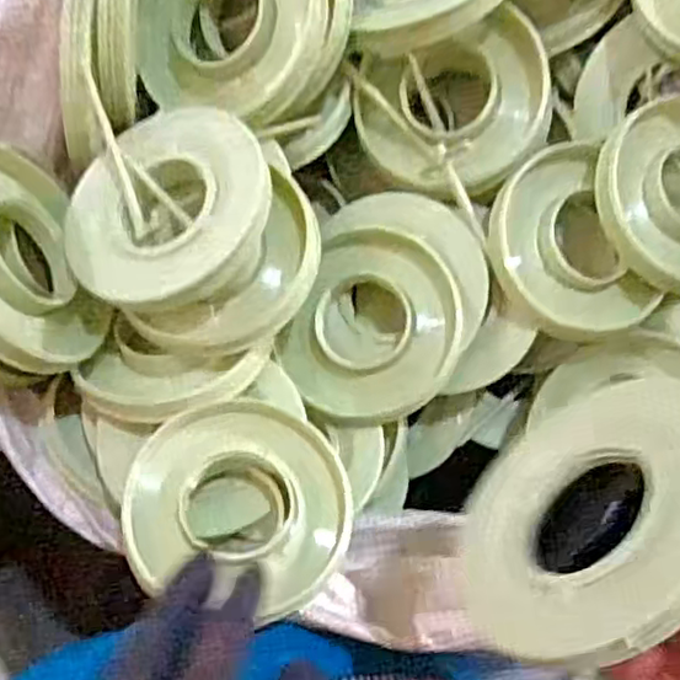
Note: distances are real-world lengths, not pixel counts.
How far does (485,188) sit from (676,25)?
160 millimetres

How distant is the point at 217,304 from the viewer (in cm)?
49.2

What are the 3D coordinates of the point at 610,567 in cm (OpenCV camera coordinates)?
(10.2, 8.7, 27.7)

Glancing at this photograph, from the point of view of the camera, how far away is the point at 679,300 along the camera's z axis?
0.551 metres

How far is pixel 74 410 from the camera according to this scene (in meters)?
0.521

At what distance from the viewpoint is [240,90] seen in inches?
21.15

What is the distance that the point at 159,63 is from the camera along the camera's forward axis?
1.819ft

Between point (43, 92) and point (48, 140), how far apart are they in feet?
0.094

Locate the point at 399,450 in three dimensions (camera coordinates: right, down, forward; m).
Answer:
(0.042, 0.083, 0.549)

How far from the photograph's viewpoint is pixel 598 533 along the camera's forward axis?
304 millimetres

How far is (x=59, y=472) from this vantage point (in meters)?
0.506

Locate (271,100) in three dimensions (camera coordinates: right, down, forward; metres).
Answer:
(-0.043, -0.141, 0.532)

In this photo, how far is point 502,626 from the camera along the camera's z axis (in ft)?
0.957

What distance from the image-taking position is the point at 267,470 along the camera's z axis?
0.456 metres

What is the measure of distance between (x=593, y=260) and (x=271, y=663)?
1.198ft

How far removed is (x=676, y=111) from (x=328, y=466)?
341 mm

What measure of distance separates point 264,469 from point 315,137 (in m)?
0.242
